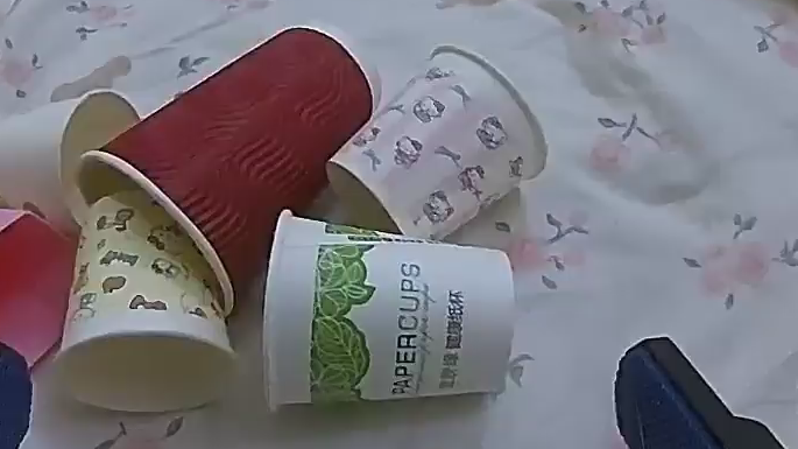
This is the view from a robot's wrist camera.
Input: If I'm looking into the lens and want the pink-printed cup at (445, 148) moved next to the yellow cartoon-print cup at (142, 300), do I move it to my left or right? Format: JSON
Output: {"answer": "right"}
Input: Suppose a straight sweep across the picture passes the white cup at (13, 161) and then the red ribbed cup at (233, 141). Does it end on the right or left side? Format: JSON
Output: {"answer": "right"}
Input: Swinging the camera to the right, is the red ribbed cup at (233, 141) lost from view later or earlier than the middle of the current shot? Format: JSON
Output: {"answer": "earlier"}
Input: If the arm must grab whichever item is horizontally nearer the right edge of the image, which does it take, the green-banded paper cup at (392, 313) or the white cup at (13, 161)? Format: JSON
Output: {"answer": "the green-banded paper cup"}
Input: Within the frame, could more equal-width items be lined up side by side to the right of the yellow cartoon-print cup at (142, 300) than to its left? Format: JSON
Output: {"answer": "yes"}
